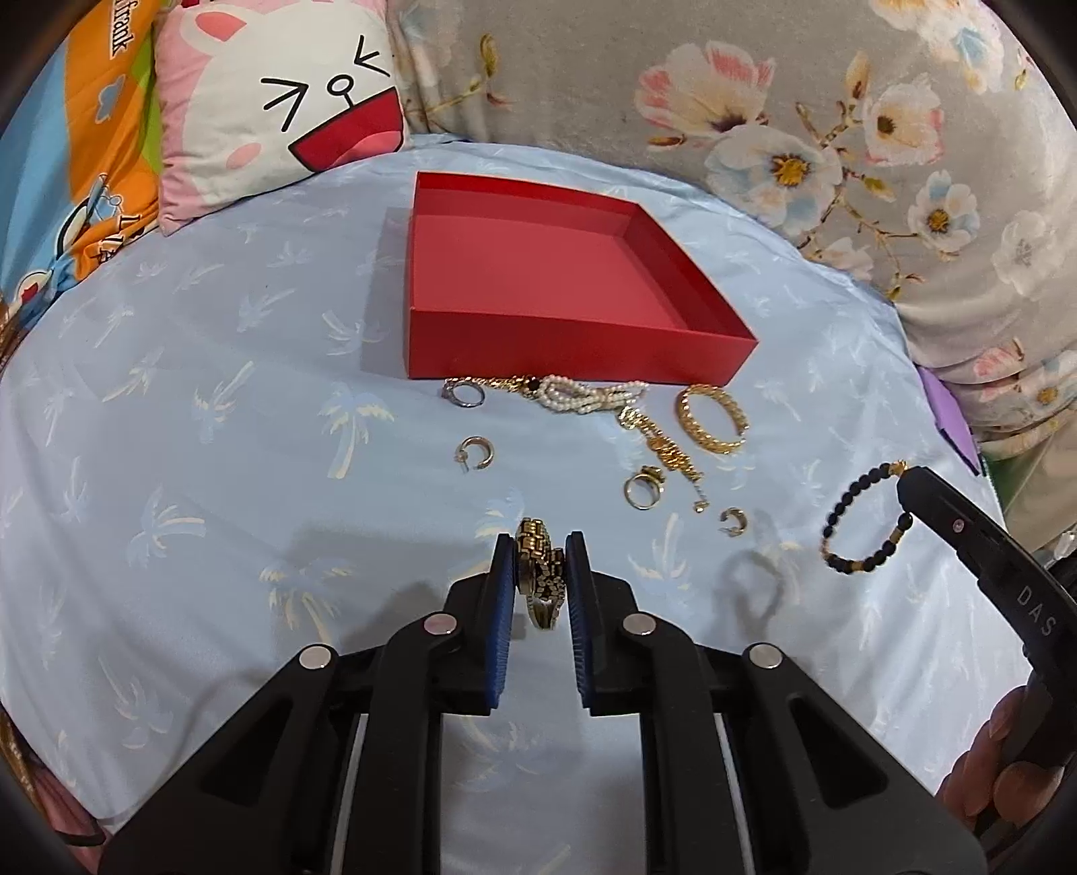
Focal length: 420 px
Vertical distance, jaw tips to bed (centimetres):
6
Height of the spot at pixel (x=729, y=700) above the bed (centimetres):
11
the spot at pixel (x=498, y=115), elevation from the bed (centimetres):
7
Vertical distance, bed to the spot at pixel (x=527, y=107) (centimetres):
10
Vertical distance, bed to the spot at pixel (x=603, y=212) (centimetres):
3
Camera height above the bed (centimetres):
18
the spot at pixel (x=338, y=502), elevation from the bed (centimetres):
0
